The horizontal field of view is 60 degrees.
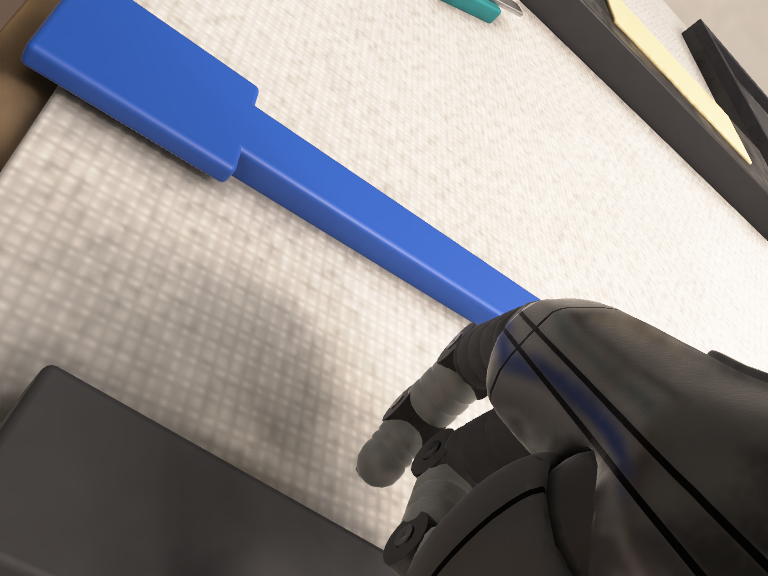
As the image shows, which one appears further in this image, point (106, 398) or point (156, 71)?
point (156, 71)

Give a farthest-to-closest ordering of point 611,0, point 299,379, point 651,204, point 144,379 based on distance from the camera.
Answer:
point 611,0 > point 651,204 > point 299,379 > point 144,379

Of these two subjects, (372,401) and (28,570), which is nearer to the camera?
(28,570)

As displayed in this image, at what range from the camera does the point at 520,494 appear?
76 mm

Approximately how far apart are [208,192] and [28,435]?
9.7 centimetres

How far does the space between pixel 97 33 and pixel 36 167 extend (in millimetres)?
45

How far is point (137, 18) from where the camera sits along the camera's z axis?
0.198 metres

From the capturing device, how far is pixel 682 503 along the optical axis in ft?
0.198

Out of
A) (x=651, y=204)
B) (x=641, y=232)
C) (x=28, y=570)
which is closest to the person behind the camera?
(x=28, y=570)

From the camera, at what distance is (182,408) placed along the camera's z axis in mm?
157

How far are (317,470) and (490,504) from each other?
104 mm

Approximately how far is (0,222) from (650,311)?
0.340 meters

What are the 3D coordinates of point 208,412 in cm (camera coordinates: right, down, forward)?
(-4.2, 3.0, 16.1)

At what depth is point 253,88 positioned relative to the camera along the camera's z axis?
8.61 inches

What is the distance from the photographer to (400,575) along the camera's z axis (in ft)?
0.417

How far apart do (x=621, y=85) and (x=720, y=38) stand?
90.73 inches

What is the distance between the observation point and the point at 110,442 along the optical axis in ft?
0.421

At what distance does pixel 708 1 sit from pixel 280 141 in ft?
8.799

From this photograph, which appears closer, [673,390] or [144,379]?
[673,390]

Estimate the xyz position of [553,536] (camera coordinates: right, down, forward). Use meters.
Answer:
(0.018, 0.027, 0.073)

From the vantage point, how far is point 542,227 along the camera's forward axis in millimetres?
347

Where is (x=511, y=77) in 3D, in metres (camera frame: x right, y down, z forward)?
(0.083, -0.136, 0.434)

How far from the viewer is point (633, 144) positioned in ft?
1.822
